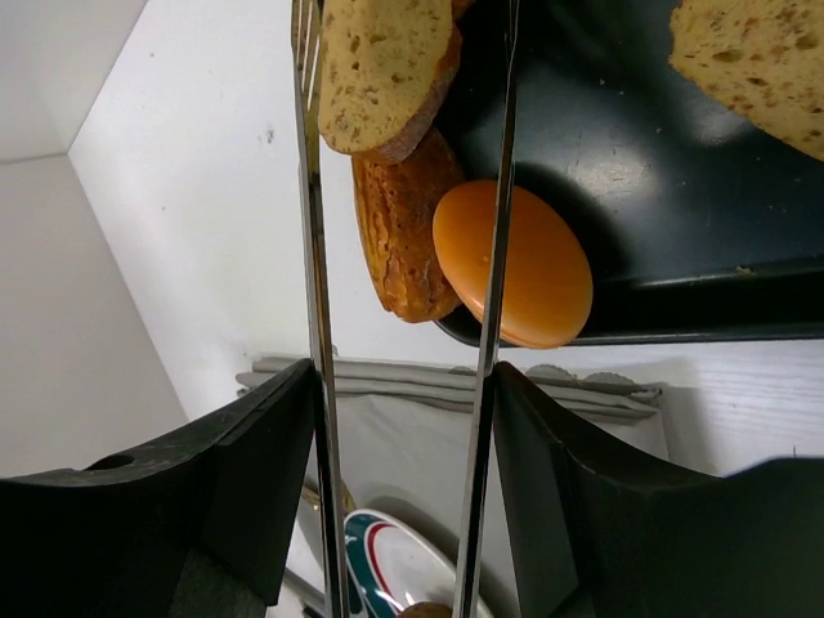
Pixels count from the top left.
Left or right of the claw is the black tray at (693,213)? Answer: right
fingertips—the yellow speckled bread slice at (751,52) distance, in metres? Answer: 0.132
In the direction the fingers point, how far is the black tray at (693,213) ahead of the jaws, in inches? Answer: 2.6
